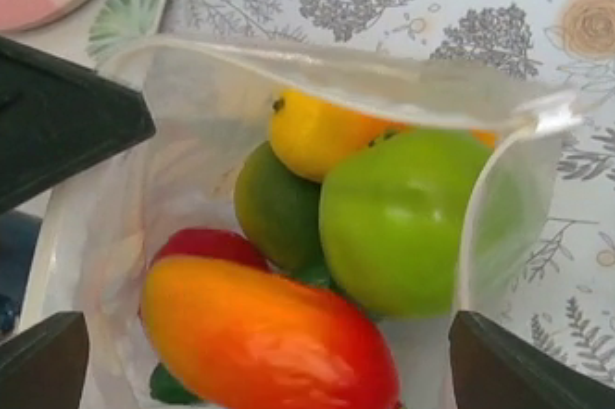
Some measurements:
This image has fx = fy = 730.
[INFO] the yellow fruit seen at (x=315, y=132) distance (gripper tips): 0.17 meters.
